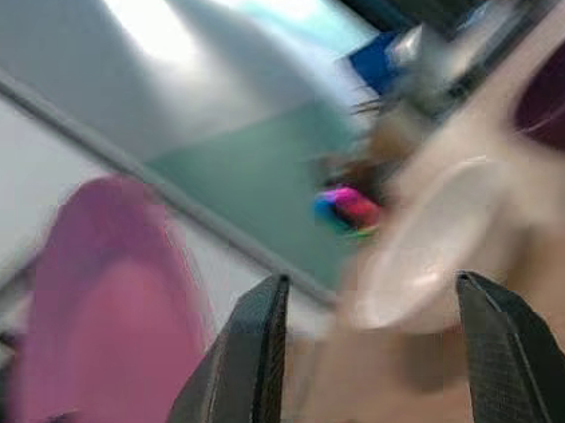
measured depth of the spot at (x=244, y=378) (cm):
7.4
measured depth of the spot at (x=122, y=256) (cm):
23.5
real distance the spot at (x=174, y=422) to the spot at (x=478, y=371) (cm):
5.3
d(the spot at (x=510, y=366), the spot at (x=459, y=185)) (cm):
36.0
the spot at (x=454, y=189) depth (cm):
42.1
